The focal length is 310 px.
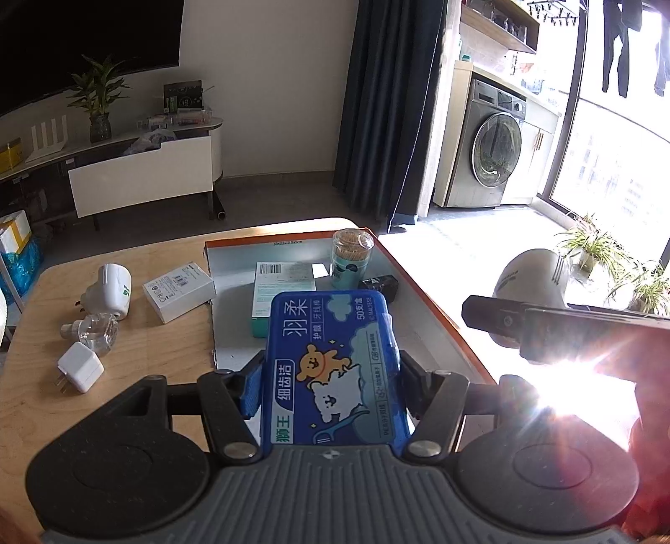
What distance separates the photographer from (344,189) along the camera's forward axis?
164.4 cm

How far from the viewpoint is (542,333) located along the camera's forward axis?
0.09 m

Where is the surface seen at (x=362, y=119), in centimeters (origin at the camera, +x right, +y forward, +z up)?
(13.8, 131.5, 78.3)

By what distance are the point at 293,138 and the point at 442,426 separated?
1723mm

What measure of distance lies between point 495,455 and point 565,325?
0.06m

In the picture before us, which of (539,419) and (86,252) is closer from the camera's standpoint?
(539,419)

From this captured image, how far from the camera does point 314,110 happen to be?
149.0 centimetres

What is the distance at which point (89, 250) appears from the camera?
40.80 inches

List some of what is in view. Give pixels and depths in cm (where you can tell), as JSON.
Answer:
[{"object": "toothpick jar", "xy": [350, 255], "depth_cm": 35.9}, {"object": "orange-rimmed tray", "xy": [430, 328], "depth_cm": 32.3}, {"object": "box", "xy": [179, 289], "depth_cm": 32.5}, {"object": "table", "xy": [125, 342], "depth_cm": 28.2}, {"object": "small packet", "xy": [380, 287]}, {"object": "charger", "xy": [81, 373], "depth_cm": 21.2}]

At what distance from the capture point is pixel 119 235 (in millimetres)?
1148

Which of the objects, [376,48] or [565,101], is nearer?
[376,48]

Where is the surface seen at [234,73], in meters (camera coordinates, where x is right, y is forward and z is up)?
(-0.475, 1.203, 1.031)

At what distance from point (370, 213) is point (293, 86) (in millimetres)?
784

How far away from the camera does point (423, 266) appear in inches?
47.62

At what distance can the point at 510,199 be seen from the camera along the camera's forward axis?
77.48 inches

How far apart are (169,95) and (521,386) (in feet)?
5.21

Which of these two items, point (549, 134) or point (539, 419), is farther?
point (549, 134)

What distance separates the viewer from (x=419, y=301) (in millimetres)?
339
